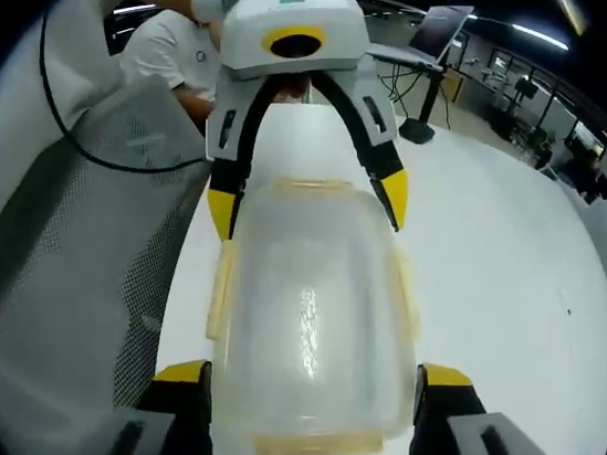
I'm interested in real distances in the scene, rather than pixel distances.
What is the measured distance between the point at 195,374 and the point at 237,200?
0.380 feet

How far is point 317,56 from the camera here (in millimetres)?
102

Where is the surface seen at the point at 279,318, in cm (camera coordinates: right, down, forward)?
(-1.9, 6.9, 16.6)

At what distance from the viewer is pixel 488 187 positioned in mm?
349

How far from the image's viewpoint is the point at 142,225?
221 millimetres

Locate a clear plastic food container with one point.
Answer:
(309, 302)

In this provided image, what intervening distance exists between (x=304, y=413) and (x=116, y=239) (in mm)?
235

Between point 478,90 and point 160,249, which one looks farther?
point 478,90

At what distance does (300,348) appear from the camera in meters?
0.149

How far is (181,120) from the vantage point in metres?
0.276

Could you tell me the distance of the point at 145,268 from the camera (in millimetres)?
214

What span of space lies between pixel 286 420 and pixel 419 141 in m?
0.479

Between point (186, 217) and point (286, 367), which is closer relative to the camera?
point (286, 367)

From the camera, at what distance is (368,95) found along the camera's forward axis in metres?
0.133

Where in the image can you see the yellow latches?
(218, 291)

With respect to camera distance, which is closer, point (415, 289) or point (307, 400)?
point (307, 400)

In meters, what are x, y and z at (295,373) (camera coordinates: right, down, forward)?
(-0.006, 0.101, 0.138)

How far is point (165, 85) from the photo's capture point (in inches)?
9.29

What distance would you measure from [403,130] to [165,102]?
0.416 meters

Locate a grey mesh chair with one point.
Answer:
(54, 302)

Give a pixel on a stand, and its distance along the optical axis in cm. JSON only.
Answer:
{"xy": [430, 99], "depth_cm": 68.0}
